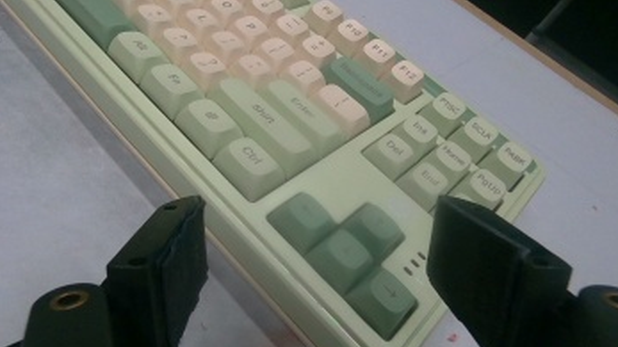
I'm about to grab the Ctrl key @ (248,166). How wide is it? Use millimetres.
22 mm
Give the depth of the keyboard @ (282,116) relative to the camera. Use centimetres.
15.7 cm
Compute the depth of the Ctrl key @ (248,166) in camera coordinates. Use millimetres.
138 mm
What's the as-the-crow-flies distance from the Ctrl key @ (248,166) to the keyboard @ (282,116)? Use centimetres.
3.1 cm
